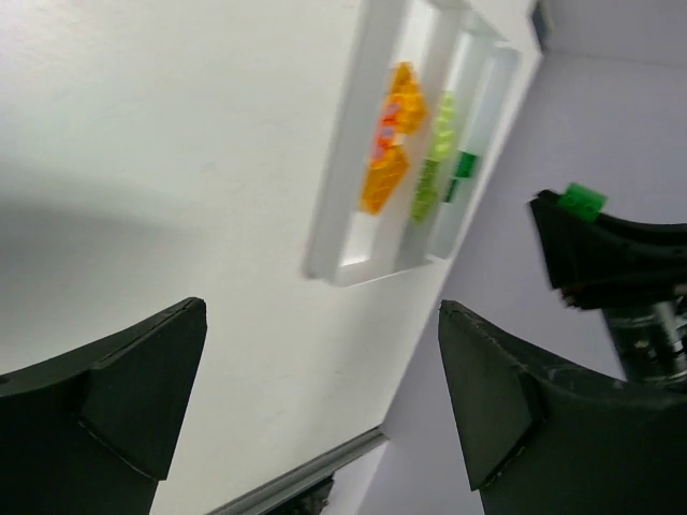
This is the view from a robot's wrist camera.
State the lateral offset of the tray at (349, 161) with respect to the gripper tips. right 1.5 cm
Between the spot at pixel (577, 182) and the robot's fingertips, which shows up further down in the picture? the robot's fingertips
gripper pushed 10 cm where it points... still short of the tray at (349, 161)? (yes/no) yes
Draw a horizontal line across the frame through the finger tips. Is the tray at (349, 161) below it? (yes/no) no
